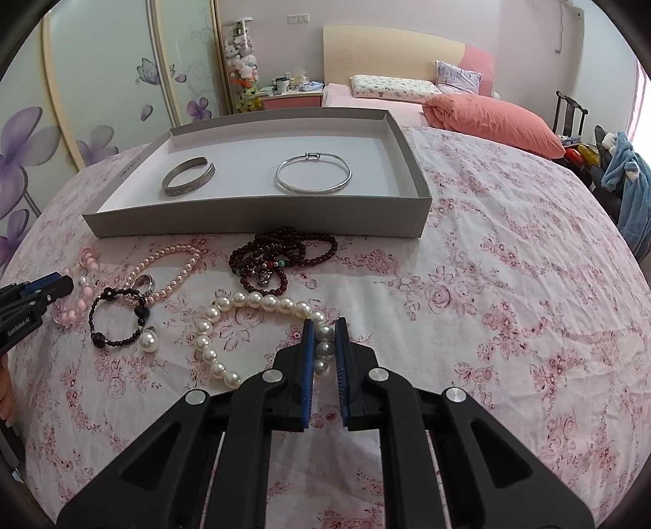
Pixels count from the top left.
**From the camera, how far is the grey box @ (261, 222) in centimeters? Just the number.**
16.8

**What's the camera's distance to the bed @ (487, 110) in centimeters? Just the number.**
80.8

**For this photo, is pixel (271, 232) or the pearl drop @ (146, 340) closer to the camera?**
pearl drop @ (146, 340)

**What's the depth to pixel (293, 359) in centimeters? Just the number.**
9.1

